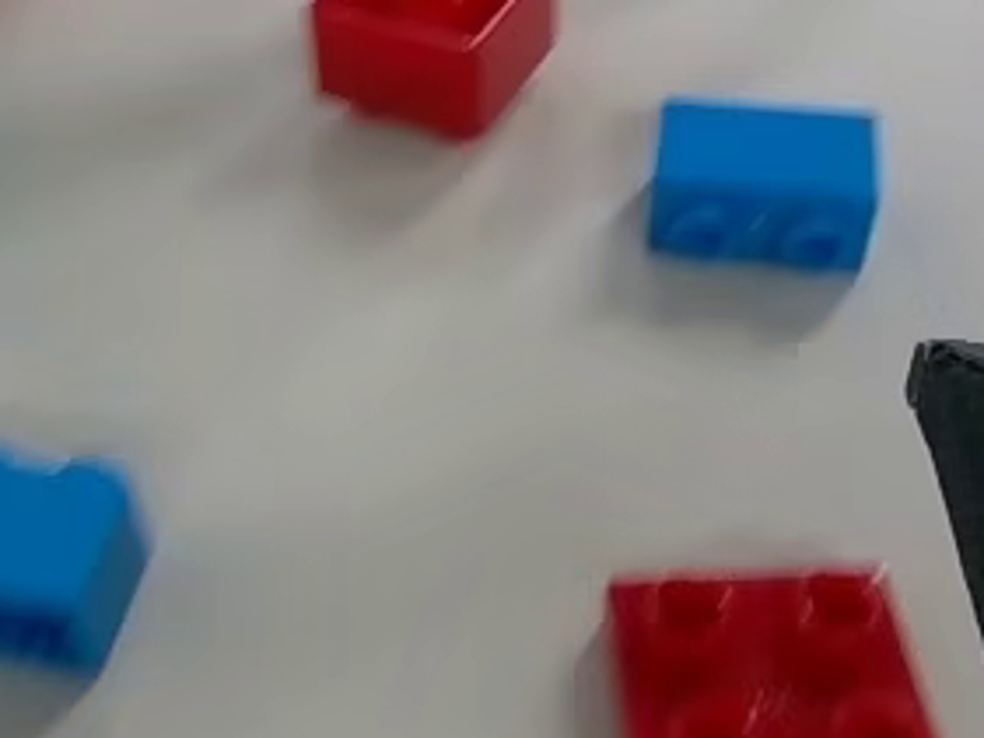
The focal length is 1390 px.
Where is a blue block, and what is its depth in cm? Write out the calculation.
Pixel: (758, 183)
Opposite edges: (654, 176), (878, 195)
Apparent size = √((878 - 654)² + (195 - 176)²) = 225 px
Actual size ≈ 3.2 cm
Distance = focal length · actual size / apparent size = 1390 · 3.2 / 225 = 19.8 cm
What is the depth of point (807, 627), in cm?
15.0
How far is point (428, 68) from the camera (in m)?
0.229
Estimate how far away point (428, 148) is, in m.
0.233
